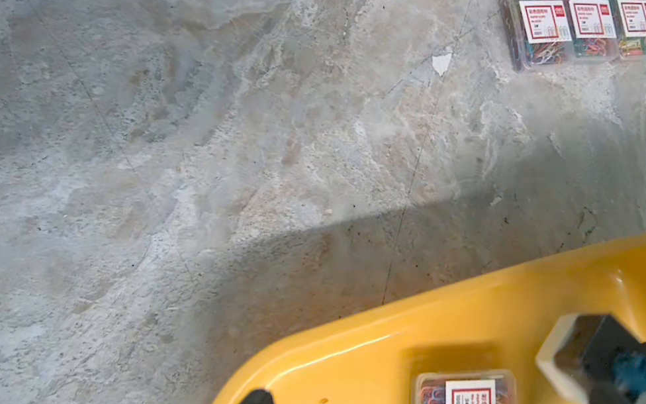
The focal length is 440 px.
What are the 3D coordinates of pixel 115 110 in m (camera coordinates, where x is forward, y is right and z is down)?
(0.295, -0.117, -0.053)

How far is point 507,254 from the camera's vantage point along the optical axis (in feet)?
1.064

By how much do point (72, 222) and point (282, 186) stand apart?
11.1cm

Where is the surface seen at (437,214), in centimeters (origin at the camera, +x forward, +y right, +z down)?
(32.0, 8.4, 0.9)

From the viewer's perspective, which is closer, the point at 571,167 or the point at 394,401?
the point at 394,401

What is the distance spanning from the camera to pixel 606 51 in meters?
0.338

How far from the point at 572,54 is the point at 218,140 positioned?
0.936 feet

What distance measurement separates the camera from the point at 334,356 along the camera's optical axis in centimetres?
29.6

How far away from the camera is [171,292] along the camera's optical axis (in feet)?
0.955

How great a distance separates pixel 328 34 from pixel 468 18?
0.118m

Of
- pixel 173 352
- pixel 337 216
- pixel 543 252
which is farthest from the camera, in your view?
pixel 543 252

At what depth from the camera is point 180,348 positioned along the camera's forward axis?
28.9cm

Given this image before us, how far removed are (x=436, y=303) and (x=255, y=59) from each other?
0.190 meters

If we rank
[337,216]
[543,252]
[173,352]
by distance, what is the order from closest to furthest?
[173,352] → [337,216] → [543,252]

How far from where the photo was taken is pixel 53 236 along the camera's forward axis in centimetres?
28.5

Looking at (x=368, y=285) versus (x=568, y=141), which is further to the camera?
(x=568, y=141)

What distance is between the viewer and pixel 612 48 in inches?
13.30

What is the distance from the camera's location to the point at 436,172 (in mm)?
322

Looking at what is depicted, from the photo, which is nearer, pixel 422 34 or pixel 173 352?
pixel 173 352

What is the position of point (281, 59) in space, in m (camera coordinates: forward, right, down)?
(0.313, -0.026, -0.092)

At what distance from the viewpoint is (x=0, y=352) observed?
277 millimetres

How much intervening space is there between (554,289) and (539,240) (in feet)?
0.119

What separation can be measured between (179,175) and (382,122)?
13.4 centimetres
